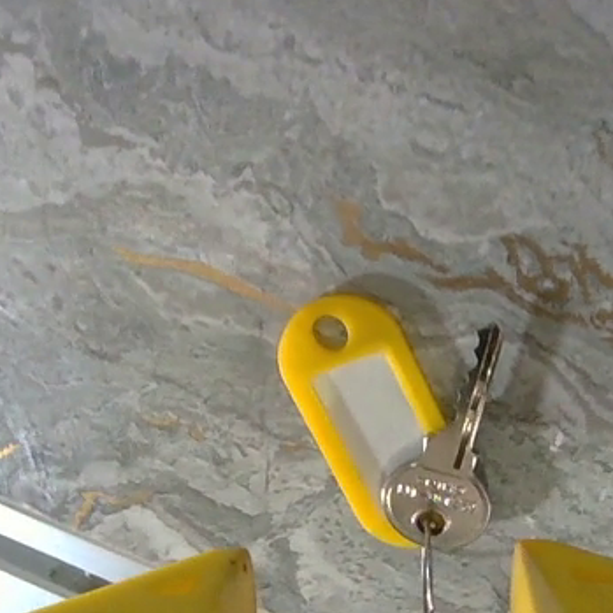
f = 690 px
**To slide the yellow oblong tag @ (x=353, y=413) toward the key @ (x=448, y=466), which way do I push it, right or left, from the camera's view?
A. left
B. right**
B

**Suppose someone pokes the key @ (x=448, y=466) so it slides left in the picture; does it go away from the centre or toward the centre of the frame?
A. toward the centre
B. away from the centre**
A

